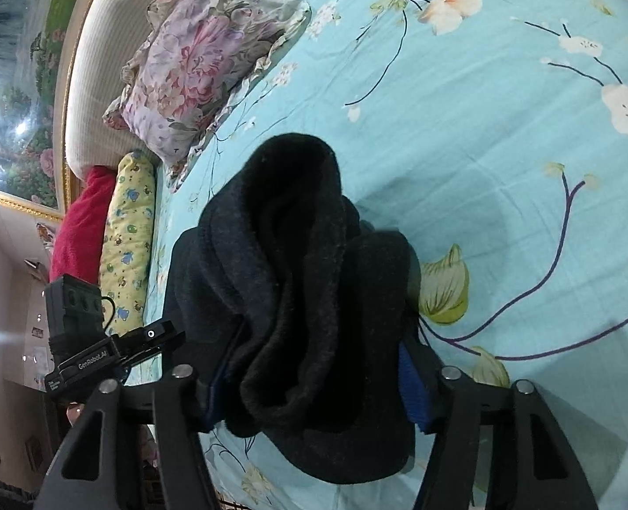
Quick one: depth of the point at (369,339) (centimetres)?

9.7 centimetres

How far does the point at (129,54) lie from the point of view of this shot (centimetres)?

32.6 centimetres

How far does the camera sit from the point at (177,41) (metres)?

0.291 metres

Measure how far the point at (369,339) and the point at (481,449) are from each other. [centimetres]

6.7 centimetres

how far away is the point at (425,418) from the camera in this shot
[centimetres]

6.4 centimetres

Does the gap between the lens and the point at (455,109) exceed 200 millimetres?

no

